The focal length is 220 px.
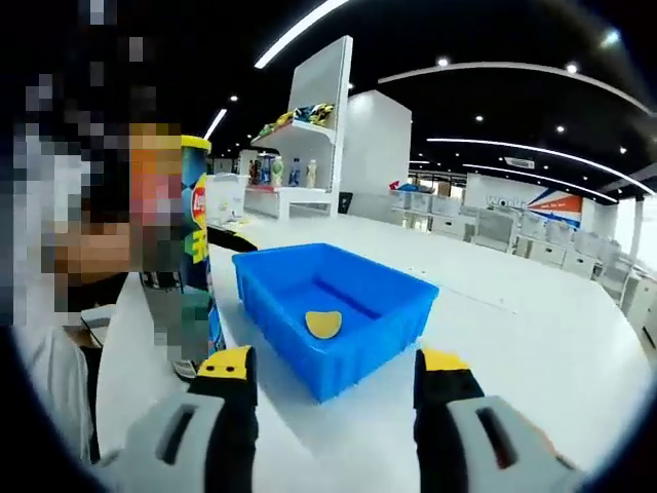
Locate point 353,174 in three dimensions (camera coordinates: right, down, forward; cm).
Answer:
(19.8, -103.6, 293.6)

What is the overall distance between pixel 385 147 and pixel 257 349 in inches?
127.91

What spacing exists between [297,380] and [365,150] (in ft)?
9.788

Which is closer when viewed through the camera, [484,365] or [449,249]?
[484,365]

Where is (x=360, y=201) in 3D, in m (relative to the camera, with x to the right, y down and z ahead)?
(0.218, -0.468, 2.184)

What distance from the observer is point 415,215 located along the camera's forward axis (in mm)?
2640

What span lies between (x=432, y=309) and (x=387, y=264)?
22.0 cm

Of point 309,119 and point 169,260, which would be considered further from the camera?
point 309,119

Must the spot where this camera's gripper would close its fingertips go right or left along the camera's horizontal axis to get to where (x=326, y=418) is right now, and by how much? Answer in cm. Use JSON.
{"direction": "left", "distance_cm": 2.2}

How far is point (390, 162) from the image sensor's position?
10.133 ft

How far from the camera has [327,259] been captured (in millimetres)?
369

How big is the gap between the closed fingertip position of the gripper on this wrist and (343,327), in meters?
0.145

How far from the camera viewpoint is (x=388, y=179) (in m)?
3.133

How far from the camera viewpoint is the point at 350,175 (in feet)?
9.731

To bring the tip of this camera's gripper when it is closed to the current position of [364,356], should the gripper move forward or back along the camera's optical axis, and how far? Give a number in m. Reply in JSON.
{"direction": "forward", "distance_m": 0.037}

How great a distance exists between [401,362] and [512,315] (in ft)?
0.832

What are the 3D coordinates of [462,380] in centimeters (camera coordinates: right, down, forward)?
(5.1, 5.5, 6.6)

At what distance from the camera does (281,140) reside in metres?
1.281

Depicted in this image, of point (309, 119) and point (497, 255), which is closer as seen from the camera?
point (497, 255)

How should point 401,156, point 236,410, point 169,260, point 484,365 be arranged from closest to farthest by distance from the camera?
point 236,410 < point 169,260 < point 484,365 < point 401,156

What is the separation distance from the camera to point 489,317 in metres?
0.287

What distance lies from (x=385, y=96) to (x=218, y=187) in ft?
9.744

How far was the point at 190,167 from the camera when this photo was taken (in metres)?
0.114

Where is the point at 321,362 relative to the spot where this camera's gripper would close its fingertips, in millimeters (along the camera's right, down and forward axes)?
(-23, 21, 3)

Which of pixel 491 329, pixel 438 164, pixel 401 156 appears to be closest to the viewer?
pixel 491 329

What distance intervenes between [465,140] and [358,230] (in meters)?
4.999

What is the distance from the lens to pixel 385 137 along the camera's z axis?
288.4cm
